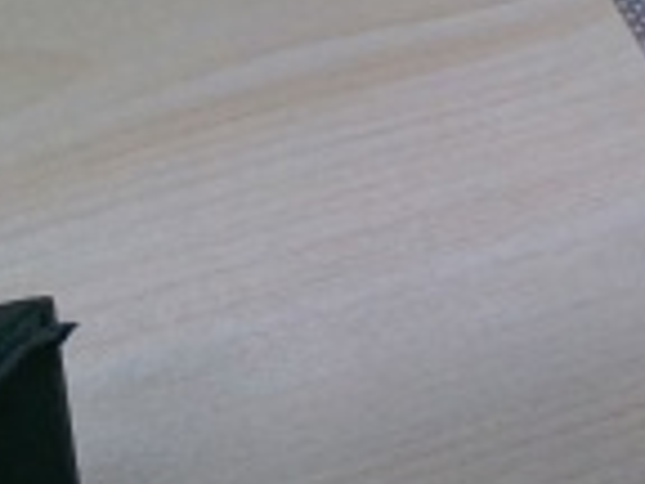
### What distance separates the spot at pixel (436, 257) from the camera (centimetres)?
approx. 13.4 centimeters

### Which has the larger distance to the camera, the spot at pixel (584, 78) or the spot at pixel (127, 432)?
the spot at pixel (584, 78)

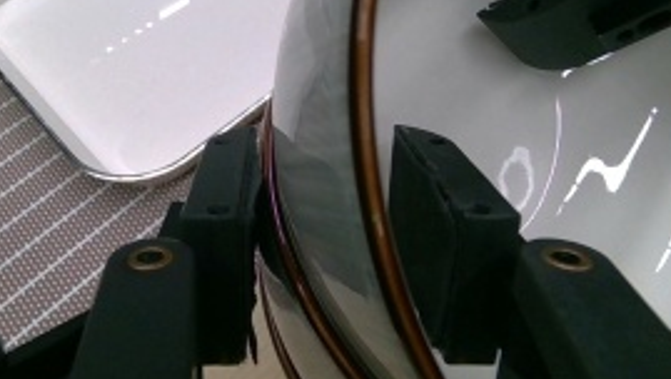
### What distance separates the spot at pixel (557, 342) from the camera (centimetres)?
approx. 6.0 centimeters

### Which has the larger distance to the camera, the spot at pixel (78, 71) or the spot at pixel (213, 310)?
the spot at pixel (78, 71)

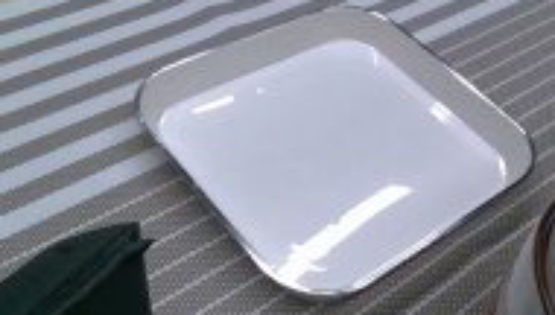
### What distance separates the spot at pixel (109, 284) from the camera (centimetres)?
approx. 8.4 centimeters

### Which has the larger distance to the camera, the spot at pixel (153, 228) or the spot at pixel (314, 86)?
the spot at pixel (314, 86)

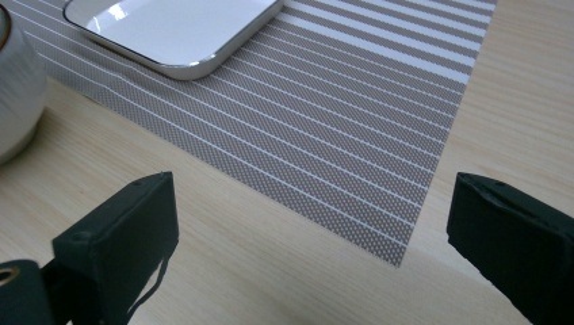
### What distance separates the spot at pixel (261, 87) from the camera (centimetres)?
approx. 21.5 centimeters

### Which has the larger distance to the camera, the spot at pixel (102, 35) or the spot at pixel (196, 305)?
the spot at pixel (102, 35)

